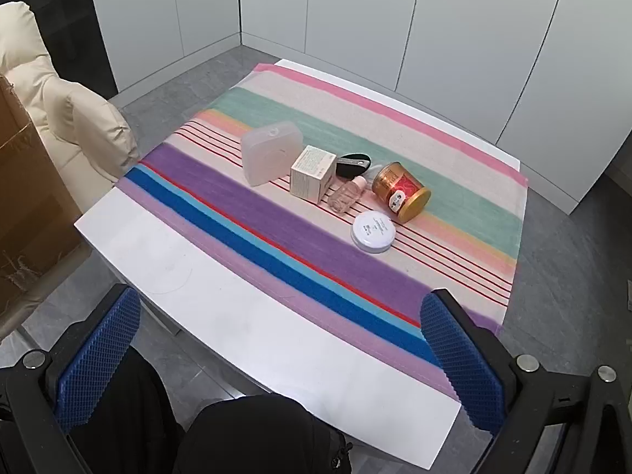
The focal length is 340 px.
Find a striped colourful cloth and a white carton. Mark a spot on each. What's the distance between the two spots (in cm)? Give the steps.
Striped colourful cloth: pixel (284, 243), depth ≈ 41.1 cm
White carton: pixel (311, 174), depth ≈ 41.7 cm
Offset in the image plane ≈ 9.1 cm
Depth offset = 41.7 - 41.1 = 0.6 cm
Distance = sqrt(offset in the image plane^2 + depth offset^2) = sqrt(9.1^2 + 0.6^2) = 9.1 cm
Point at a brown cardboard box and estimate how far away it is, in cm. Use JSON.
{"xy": [7, 189], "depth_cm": 30.6}
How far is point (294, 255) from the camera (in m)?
0.401
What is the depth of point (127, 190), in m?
0.464
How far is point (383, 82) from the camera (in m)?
1.307
